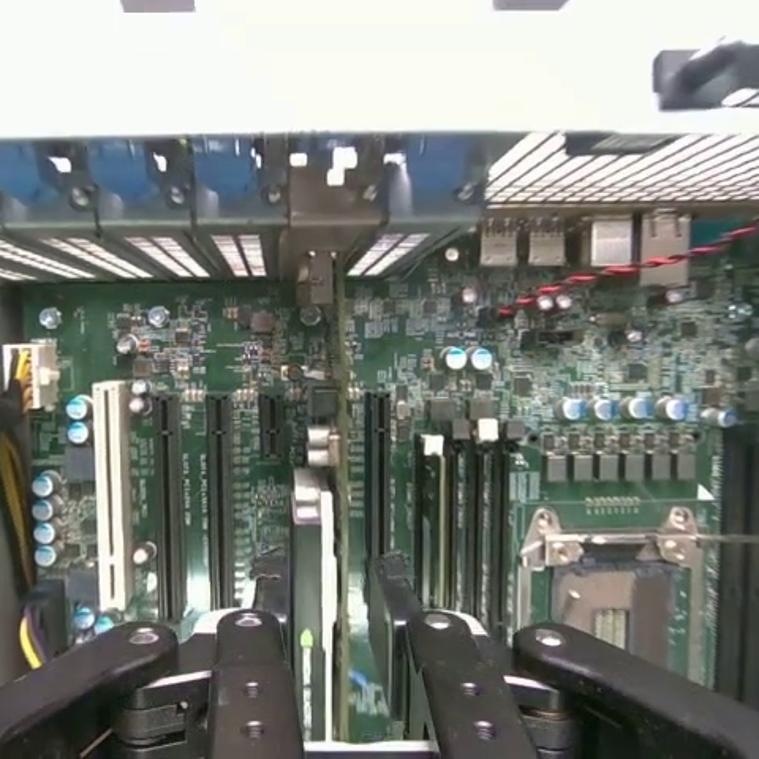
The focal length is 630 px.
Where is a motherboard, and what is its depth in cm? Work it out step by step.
Pixel: (528, 449)
Endpoints: (33, 534), (720, 448)
Size in the image = √((720 - 33)² + (534 - 448)²) = 692 px
True size ≈ 27.5 cm
Distance from the camera = focal length · true size / size in the image = 630 · 27.5 / 692 = 25.0 cm
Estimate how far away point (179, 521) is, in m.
0.246
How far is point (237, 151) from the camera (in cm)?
11.8
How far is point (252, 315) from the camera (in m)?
0.242
